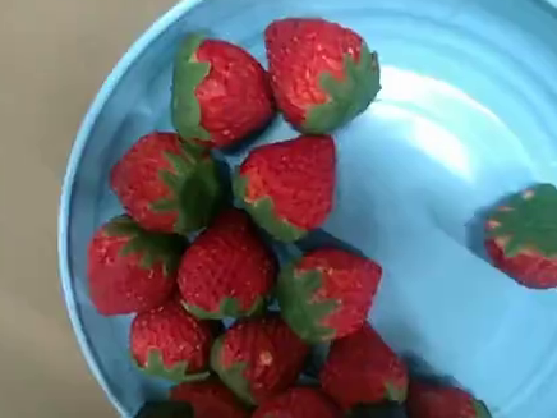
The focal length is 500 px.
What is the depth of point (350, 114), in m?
0.15
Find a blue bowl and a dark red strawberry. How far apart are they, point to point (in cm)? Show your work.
Blue bowl: at (510, 93), depth: about 15.4 cm
Dark red strawberry: at (325, 74), depth: about 13.5 cm
Offset across the image: about 5.9 cm
Depth offset = 15.4 - 13.5 = 1.9 cm
Distance = sqrt(offset across the image^2 + depth offset^2) = sqrt(5.9^2 + 1.9^2) = 6.2 cm
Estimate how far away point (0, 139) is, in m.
0.18
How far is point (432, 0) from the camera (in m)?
0.14
